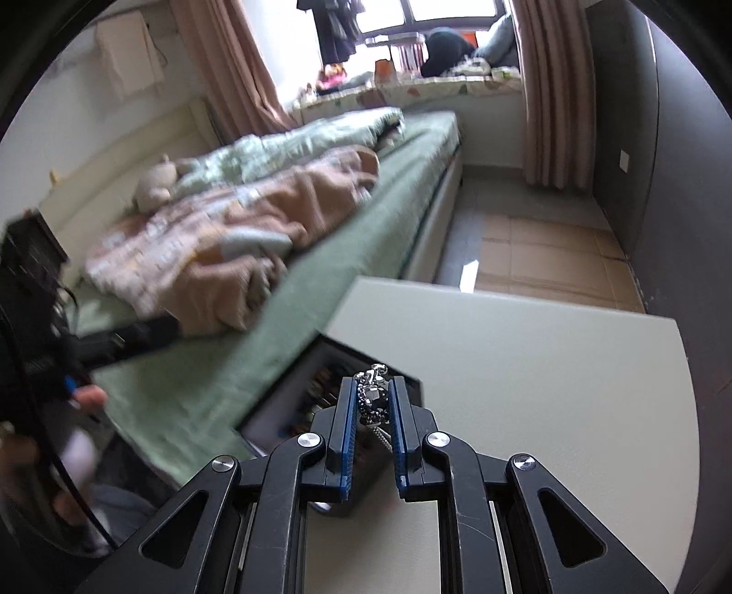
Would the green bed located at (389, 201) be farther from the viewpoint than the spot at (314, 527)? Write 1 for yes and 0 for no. 1
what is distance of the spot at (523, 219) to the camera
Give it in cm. Roughly 113.1cm.
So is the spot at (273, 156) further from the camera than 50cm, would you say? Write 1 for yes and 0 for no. 1
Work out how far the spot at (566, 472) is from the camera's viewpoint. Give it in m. The camera is 0.158m from the spot at (566, 472).
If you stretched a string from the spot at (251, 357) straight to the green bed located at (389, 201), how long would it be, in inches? Close to 15.7in.
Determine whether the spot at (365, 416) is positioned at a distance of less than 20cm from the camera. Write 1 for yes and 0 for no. 1
